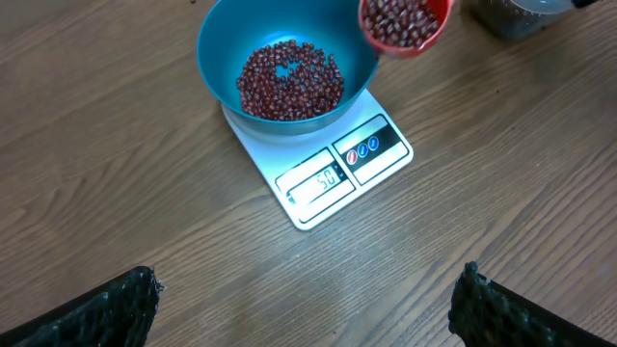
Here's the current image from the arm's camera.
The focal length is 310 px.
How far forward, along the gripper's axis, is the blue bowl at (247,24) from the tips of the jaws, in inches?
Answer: 11.5
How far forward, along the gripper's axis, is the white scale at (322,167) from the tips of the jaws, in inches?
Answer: 9.0
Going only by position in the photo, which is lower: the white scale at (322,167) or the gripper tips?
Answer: the gripper tips
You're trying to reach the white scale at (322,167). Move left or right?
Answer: right
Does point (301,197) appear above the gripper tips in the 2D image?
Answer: yes
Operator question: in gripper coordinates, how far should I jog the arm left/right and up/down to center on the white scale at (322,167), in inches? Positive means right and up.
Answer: (0.5, -2.6)
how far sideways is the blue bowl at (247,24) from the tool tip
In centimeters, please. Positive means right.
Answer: -6.5
